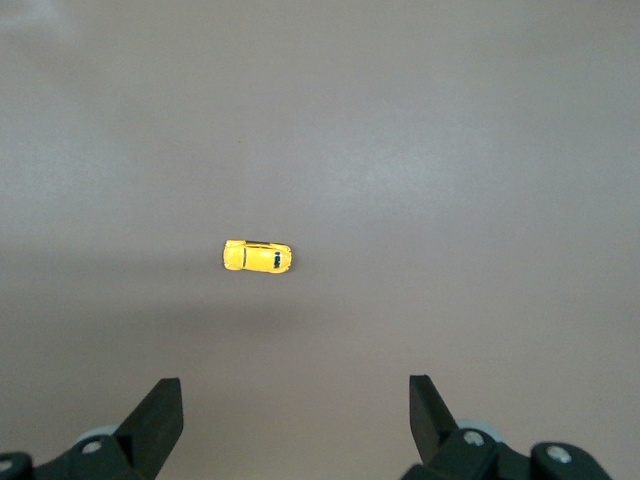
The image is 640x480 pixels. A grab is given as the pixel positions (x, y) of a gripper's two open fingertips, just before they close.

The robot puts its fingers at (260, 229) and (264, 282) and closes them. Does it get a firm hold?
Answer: Yes

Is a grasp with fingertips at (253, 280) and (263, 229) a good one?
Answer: Yes

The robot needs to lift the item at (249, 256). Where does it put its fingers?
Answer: [[257, 275], [259, 235]]

